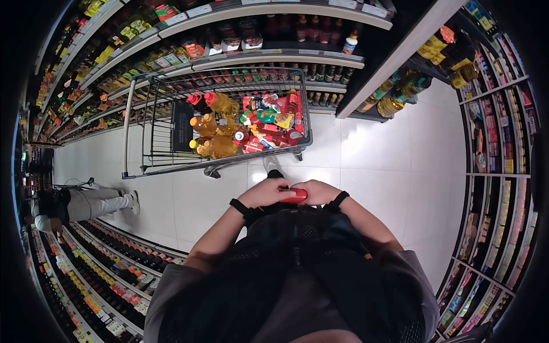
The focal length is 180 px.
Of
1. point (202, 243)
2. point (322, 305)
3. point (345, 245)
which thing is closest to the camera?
point (322, 305)

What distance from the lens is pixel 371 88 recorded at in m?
0.805

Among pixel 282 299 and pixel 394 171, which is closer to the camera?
pixel 282 299

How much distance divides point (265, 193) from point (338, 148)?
117.6 cm

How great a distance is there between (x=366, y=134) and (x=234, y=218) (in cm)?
147.0

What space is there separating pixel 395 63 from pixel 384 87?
0.859 ft

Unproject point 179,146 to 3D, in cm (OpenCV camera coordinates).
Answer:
(-50.4, -13.0, 79.4)

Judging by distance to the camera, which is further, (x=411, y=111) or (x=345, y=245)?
(x=411, y=111)

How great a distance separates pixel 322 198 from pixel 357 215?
118mm

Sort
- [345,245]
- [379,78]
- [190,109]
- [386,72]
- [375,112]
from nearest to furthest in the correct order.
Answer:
[345,245], [386,72], [379,78], [190,109], [375,112]

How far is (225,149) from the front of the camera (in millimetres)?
908

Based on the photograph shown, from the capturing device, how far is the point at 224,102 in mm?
853

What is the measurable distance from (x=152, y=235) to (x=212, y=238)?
2231 millimetres

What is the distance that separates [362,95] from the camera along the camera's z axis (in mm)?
926

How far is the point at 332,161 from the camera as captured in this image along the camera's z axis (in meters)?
1.467

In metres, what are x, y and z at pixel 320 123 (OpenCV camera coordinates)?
(0.371, -0.423, 1.460)

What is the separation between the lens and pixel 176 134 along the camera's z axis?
0.780m

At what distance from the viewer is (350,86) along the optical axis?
964 millimetres

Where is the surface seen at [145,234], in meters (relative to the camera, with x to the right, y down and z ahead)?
(-1.842, 0.868, 1.810)

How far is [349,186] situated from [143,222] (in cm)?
257.9

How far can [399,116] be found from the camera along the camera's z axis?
1434 millimetres

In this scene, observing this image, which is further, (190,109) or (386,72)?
(190,109)

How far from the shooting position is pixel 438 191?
150.6 cm
